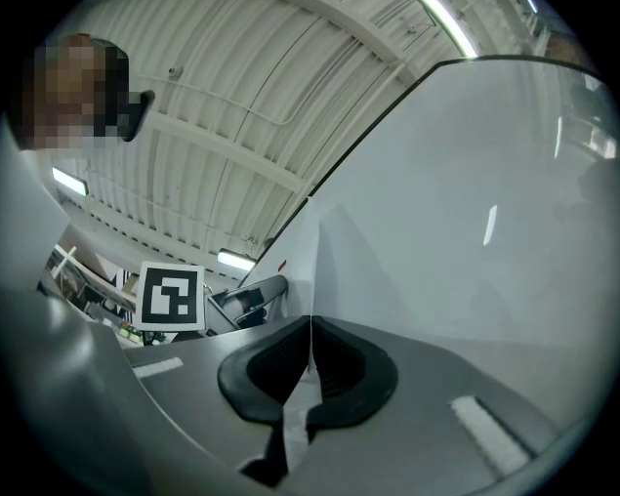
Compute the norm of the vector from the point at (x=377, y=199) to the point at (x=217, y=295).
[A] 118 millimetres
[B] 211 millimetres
[B]
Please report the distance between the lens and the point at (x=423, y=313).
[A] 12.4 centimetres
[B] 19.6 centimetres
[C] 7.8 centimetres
[C]
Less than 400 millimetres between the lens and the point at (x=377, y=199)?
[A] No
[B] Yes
[B]
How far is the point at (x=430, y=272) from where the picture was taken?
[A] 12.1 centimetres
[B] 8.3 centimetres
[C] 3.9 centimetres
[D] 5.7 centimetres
[B]
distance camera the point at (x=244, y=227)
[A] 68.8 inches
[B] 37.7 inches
[A]
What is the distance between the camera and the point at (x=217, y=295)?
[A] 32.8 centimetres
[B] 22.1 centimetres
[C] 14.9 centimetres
[C]
